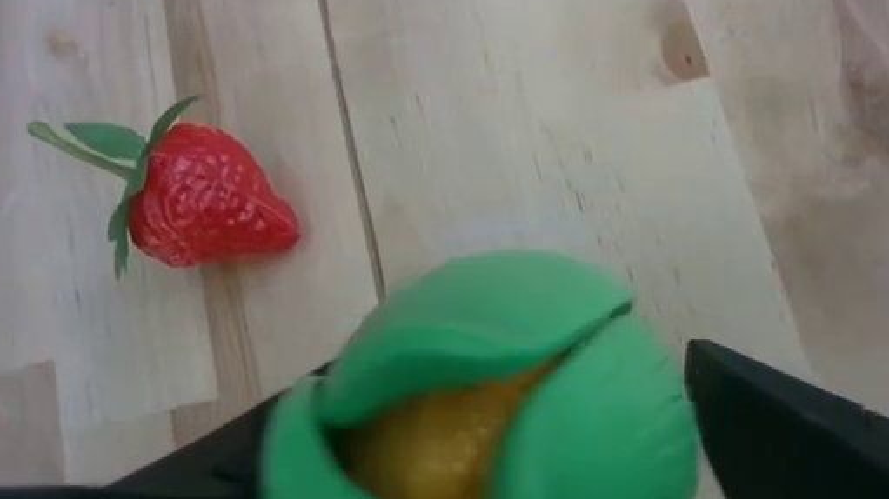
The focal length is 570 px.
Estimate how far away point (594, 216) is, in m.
0.128
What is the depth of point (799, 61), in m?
0.127
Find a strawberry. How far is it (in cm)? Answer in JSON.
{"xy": [200, 211], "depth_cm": 11.5}
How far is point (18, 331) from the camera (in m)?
0.147
